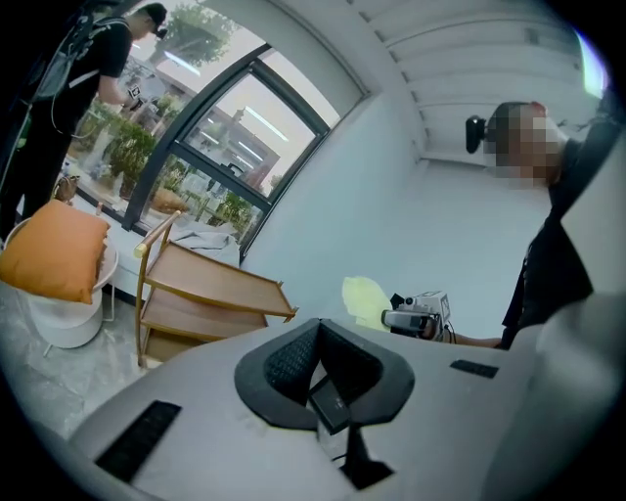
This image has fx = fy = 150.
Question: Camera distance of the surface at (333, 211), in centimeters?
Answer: 114

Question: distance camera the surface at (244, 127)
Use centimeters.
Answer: 83

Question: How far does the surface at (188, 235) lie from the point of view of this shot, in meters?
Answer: 0.84

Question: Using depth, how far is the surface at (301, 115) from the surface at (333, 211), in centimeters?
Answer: 84

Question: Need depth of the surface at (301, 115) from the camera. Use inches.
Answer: 38

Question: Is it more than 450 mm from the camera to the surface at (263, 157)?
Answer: Yep

